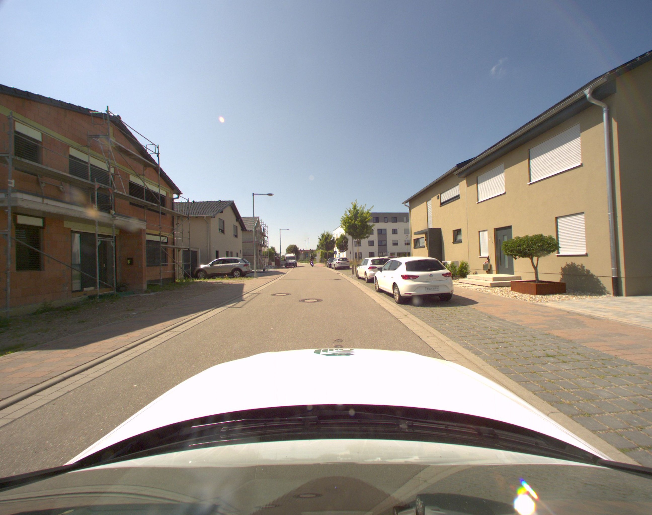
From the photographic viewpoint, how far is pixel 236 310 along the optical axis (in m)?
7.32

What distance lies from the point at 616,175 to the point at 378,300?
7700mm

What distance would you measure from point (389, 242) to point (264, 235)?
31.4m

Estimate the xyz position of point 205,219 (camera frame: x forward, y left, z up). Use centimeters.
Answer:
(2133, 1091, 318)

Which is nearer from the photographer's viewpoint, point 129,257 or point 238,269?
point 129,257

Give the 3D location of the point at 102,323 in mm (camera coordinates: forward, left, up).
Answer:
(5983, 5600, -1638)

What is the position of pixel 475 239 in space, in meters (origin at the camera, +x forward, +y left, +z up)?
(13.28, -7.88, 0.91)

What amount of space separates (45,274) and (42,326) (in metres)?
3.12

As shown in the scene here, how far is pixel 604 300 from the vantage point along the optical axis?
646 cm

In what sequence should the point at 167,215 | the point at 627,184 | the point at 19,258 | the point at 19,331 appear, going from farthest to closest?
the point at 167,215, the point at 19,258, the point at 627,184, the point at 19,331

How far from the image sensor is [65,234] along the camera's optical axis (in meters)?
8.79

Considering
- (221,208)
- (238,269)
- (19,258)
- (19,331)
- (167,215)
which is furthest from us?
(221,208)

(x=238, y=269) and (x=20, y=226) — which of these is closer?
(x=20, y=226)

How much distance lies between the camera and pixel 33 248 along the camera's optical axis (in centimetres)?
682

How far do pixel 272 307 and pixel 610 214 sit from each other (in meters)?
10.3

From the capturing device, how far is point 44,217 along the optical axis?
7.92 meters

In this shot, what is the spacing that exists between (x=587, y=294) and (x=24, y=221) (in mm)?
17386

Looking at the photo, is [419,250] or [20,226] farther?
[419,250]

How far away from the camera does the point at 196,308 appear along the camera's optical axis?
742cm

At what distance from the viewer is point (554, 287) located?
773cm

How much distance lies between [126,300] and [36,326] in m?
3.06

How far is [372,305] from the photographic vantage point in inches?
297

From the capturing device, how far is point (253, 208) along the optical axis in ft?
61.1
